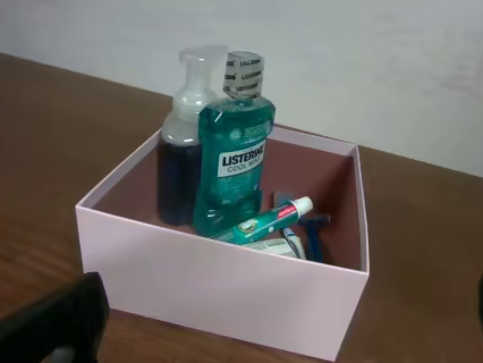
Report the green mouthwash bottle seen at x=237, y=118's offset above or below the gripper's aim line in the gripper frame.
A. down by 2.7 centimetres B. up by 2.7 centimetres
A

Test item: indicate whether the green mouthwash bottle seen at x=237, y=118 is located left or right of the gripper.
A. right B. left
B

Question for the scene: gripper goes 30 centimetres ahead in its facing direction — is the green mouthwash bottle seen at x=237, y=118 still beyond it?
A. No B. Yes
A

